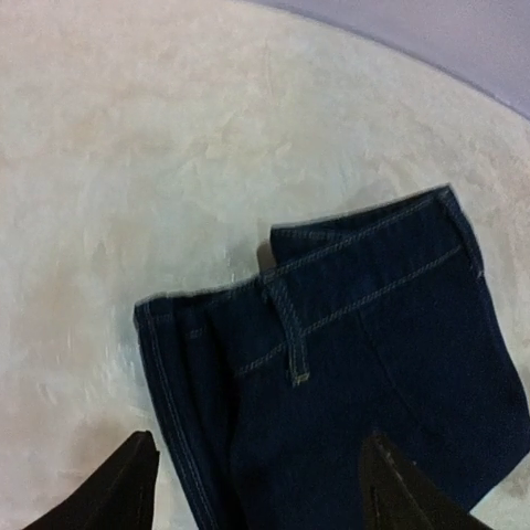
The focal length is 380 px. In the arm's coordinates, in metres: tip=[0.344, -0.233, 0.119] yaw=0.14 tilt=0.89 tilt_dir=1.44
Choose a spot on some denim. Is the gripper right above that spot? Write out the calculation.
Denim: at (366, 336)
Spot straight below the gripper: (199, 434)
Offset right in the image ≈ 0.091 m
Offset up in the image ≈ 0.053 m
Image right, in the arm's axes = (cos(yaw), sin(yaw)) = (cos(0.14), sin(0.14)) = (0.990, 0.140)
Image up, in the arm's axes = (-sin(yaw), cos(yaw)) = (-0.140, 0.990)
Move = offset right × image right + offset up × image up = 0.091 × (0.990, 0.140) + 0.053 × (-0.140, 0.990) = (0.083, 0.065) m
New position = tip + move = (0.344, -0.233) + (0.083, 0.065) = (0.427, -0.168) m
Distance to move = √(0.083² + 0.065²) = 0.105 m
Lined up (within 0.02 m)? 0.105 ≥ 0.02, so no
